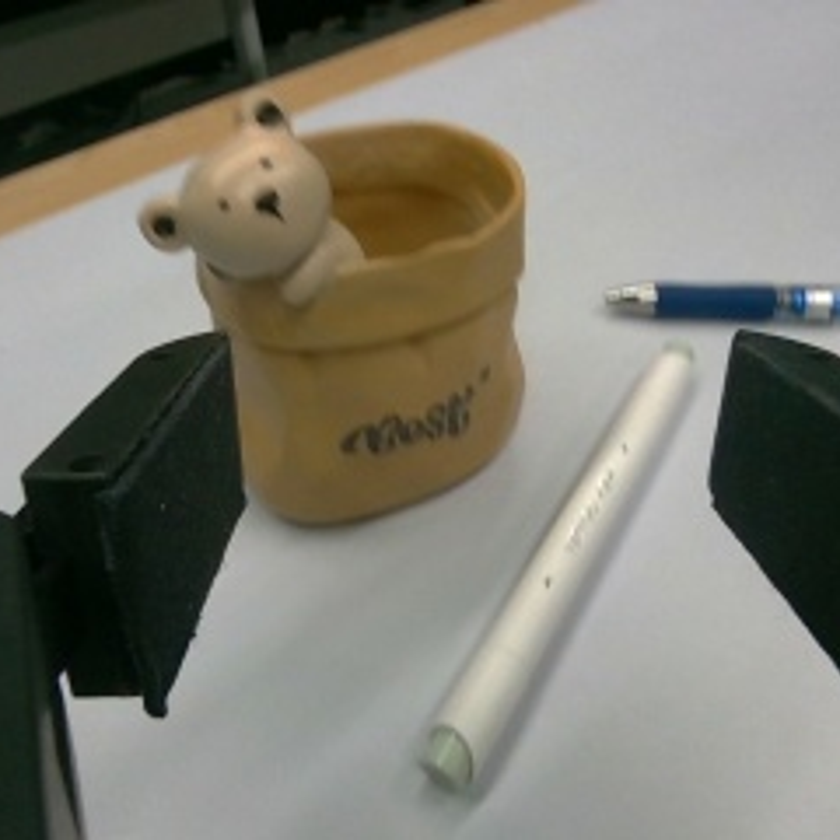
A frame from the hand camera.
the white pen near (477,712) measured width = 1.4 cm
the tan cup depth value = 16.6 cm
nearer to lens (the blue click pen near (754,302) / the white pen near (477,712)) = the white pen
